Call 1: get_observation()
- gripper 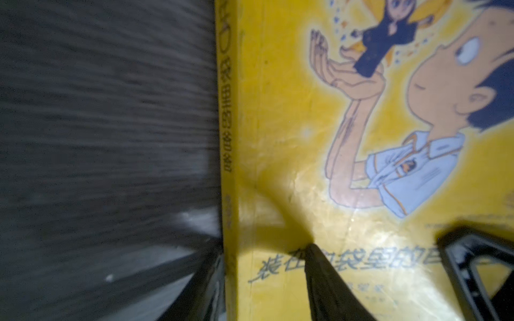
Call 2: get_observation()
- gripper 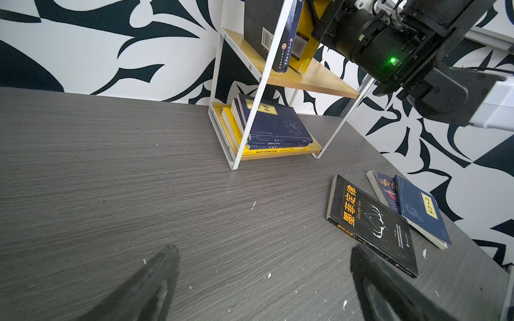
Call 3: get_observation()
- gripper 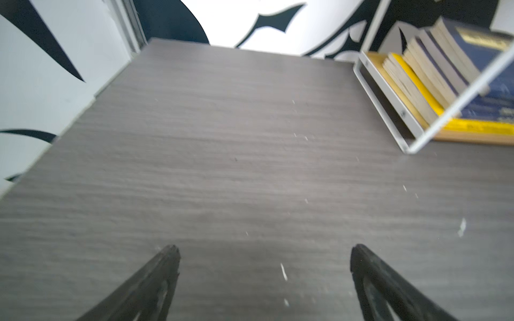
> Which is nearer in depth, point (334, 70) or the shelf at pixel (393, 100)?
The shelf at pixel (393, 100)
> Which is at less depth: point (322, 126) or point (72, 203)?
Point (72, 203)
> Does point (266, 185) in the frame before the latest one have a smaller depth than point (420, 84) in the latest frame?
No
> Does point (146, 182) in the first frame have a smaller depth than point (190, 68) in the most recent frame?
Yes
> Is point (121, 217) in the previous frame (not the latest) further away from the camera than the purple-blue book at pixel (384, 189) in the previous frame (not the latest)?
No
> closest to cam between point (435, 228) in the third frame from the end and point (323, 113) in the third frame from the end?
Point (323, 113) in the third frame from the end
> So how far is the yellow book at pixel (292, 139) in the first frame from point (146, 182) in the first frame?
5.5 cm
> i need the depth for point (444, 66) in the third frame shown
22.3 cm
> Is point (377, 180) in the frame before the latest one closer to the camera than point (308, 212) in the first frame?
No
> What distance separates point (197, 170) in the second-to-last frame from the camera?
37.1 cm
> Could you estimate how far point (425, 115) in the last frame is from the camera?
22.0 cm
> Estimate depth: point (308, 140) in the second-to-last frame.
46.9 cm
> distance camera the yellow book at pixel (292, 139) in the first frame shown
7.1 cm
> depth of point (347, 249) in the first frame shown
9.4 cm
